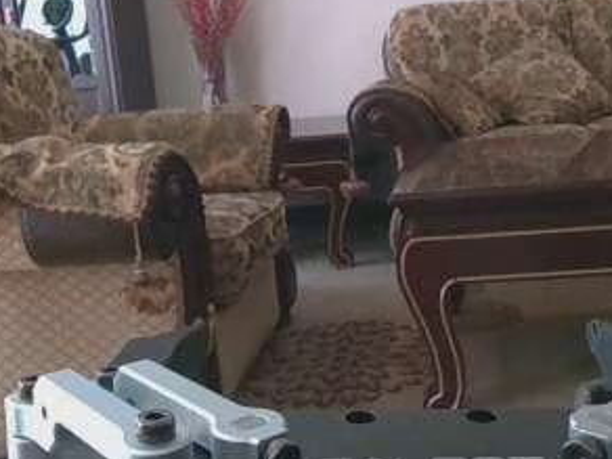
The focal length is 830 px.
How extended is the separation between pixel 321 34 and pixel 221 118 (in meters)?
1.518

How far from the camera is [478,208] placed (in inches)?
66.15

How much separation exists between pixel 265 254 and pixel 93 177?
0.625 m

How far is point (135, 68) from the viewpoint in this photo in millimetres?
3686

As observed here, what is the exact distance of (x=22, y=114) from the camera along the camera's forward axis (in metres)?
2.126

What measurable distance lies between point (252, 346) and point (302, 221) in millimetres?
1647

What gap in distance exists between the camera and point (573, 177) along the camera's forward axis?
1651 millimetres

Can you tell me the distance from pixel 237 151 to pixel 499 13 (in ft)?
4.985

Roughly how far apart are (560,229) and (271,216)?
73.9 centimetres

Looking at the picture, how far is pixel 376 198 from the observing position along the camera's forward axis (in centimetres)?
305.5

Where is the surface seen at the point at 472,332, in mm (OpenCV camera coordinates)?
(460, 280, 2289)

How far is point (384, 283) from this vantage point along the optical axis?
9.107ft

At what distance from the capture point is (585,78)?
3121mm

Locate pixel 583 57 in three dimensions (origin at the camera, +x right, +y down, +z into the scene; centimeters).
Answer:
(112.9, -69.8, 324.9)

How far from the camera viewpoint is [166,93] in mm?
3893

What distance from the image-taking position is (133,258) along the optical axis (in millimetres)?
1528

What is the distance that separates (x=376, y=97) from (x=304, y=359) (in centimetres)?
98.6

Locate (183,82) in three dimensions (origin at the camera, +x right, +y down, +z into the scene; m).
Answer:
(-0.573, -0.692, 3.870)
